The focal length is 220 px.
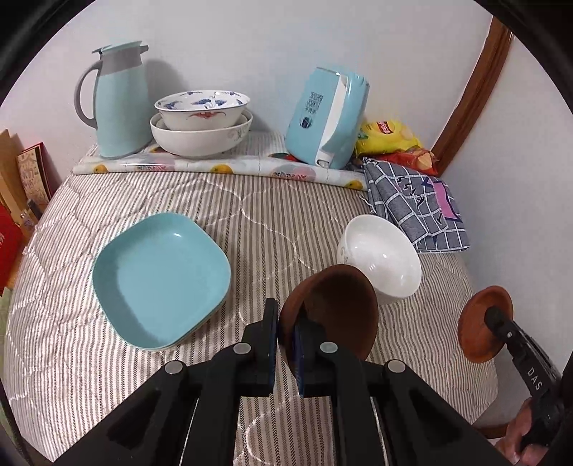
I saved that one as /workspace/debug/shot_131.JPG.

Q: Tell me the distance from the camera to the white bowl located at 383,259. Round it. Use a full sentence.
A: Looking through the camera, the white bowl located at 383,259 is about 30 centimeters away.
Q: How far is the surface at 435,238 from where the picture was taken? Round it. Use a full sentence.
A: Seen from the camera, the surface at 435,238 lies at a depth of 38 centimeters.
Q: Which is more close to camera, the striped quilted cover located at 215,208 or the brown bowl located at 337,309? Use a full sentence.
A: Measured from the camera, the closer of the striped quilted cover located at 215,208 and the brown bowl located at 337,309 is the brown bowl.
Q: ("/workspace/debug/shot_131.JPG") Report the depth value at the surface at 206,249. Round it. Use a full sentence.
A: Relative to the camera, the surface at 206,249 sits at a depth of 23 centimeters.
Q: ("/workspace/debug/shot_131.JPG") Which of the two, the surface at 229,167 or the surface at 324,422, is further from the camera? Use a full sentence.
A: Comparing how far the surface at 229,167 and the surface at 324,422 are from the camera, the farther is the surface at 229,167.
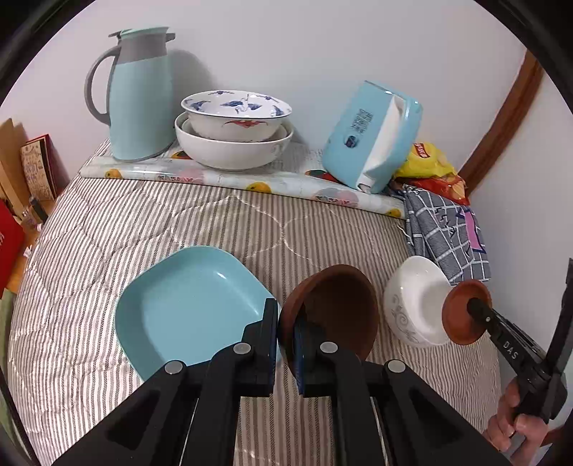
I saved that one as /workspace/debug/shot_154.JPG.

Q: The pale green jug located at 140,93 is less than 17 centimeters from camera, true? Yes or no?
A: No.
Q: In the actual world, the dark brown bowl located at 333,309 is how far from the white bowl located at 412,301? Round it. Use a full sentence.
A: The 3D distance between the dark brown bowl located at 333,309 and the white bowl located at 412,301 comes to 21 centimeters.
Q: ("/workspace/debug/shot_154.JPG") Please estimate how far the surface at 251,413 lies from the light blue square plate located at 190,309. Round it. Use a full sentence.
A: The surface at 251,413 and the light blue square plate located at 190,309 sit about 12 centimeters from each other.
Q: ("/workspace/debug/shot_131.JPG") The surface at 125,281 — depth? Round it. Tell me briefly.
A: The depth of the surface at 125,281 is 20 centimeters.
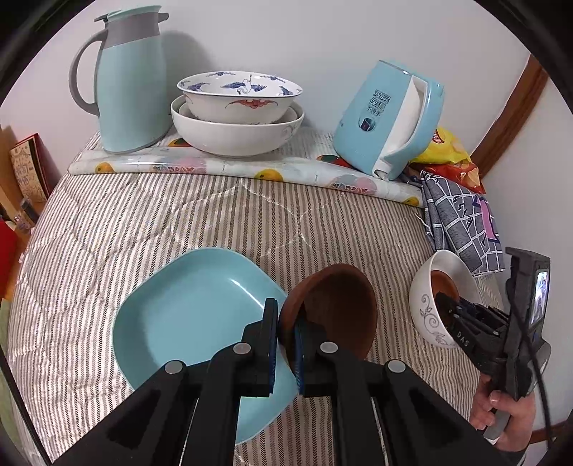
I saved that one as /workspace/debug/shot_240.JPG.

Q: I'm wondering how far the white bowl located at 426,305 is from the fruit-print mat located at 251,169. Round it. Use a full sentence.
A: The estimated distance from the white bowl located at 426,305 to the fruit-print mat located at 251,169 is 26 centimeters.
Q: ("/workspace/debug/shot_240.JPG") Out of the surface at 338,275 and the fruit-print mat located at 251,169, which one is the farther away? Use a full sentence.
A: Measured from the camera, the farther of the surface at 338,275 and the fruit-print mat located at 251,169 is the fruit-print mat located at 251,169.
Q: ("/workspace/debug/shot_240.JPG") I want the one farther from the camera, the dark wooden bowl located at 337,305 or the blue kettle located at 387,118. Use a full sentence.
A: Of the dark wooden bowl located at 337,305 and the blue kettle located at 387,118, the camera is farther from the blue kettle.
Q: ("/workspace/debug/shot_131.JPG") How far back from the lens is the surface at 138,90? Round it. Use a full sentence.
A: The distance between the lens and the surface at 138,90 is 26 centimeters.
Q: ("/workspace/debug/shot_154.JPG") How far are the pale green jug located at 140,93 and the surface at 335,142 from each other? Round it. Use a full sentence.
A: A string stretched from the pale green jug located at 140,93 to the surface at 335,142 would measure 35 centimeters.
